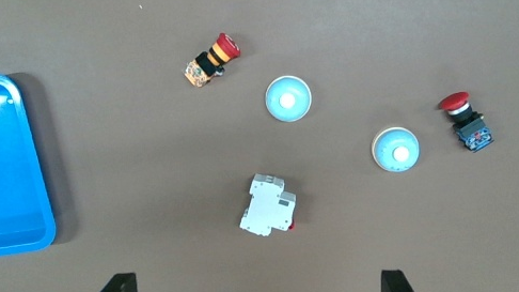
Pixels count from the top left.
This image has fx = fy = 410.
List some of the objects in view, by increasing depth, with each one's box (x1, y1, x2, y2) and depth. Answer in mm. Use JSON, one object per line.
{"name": "blue round cap", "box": [266, 76, 312, 122], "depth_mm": 549}
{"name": "blue round cap", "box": [372, 127, 420, 172], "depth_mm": 552}
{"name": "white circuit breaker", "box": [240, 174, 296, 236], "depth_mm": 576}

